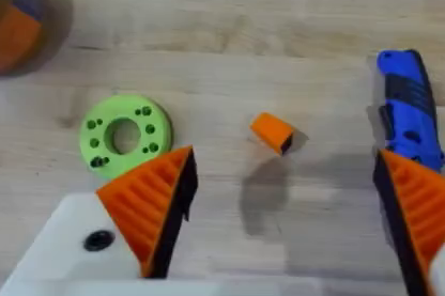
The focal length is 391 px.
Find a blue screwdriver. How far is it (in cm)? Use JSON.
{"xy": [409, 109], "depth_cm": 37.4}
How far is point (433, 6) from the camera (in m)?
0.427
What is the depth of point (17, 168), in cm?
41.3
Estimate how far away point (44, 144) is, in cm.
41.6
